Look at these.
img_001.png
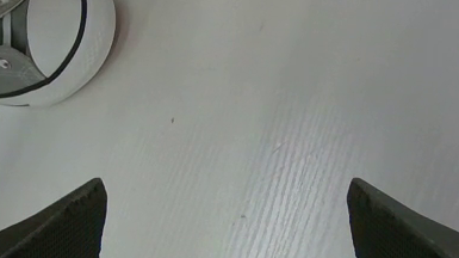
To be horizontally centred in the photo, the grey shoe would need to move right.
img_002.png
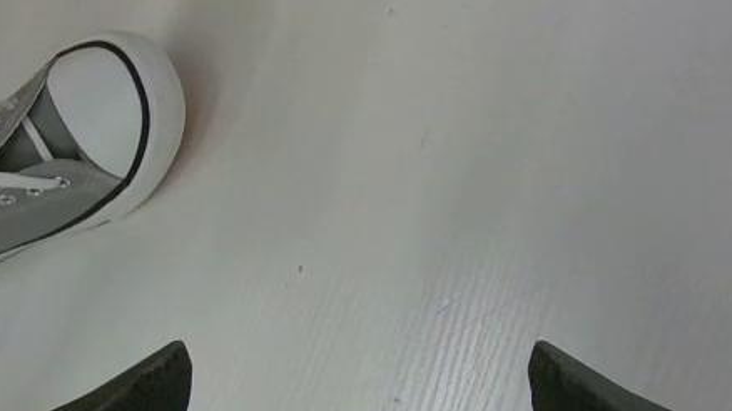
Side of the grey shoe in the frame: left.
